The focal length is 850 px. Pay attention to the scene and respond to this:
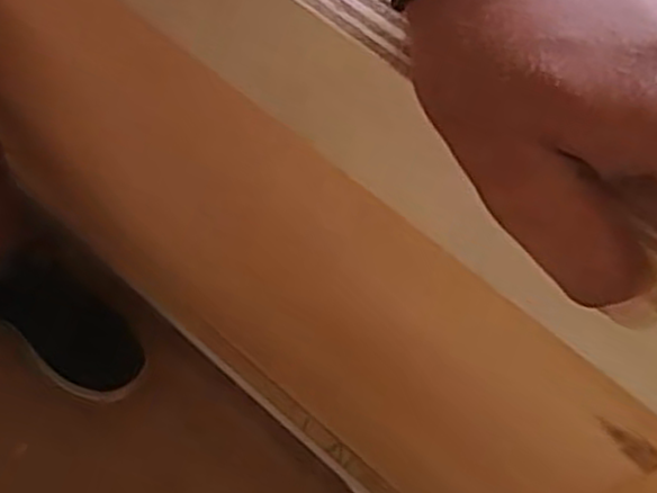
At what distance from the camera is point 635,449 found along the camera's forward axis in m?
0.354

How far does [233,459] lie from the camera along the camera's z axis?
34.77 inches

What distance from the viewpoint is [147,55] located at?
17.73 inches

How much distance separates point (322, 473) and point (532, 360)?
0.537 meters

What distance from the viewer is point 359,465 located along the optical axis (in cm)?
80.9

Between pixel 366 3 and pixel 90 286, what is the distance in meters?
0.715

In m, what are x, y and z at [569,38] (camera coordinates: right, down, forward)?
(0.054, -0.047, 0.194)

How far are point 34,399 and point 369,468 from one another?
36.9 cm

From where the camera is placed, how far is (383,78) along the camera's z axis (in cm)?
25.1

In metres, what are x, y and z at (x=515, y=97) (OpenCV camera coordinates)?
(0.043, -0.034, 0.200)

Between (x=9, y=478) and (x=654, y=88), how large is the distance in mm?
841

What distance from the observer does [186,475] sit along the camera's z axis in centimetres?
88.2

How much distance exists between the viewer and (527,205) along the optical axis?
0.208 metres

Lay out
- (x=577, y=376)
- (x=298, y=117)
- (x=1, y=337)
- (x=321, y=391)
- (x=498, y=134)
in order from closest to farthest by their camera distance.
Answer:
1. (x=498, y=134)
2. (x=298, y=117)
3. (x=577, y=376)
4. (x=321, y=391)
5. (x=1, y=337)

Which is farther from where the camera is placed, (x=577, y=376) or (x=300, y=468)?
(x=300, y=468)

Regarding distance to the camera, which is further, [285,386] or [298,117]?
[285,386]

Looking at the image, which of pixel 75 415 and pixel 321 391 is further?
pixel 75 415

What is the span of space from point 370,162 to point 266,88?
49mm

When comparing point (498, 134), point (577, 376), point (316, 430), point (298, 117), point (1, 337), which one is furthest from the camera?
point (1, 337)

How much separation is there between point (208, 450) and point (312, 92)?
66.4 cm

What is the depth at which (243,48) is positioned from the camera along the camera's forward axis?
0.991 ft

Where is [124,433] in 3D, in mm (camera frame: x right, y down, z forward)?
(-217, 200, 901)

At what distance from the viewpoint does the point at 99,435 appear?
0.901 metres
